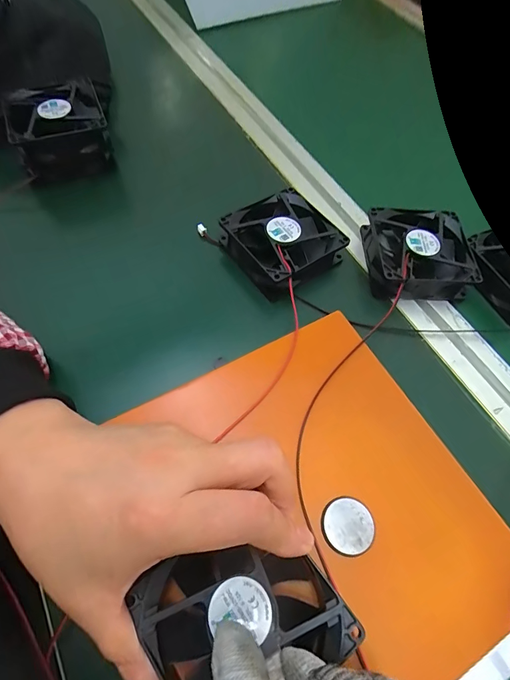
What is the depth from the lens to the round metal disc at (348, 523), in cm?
20.9
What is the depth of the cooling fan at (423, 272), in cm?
31.3
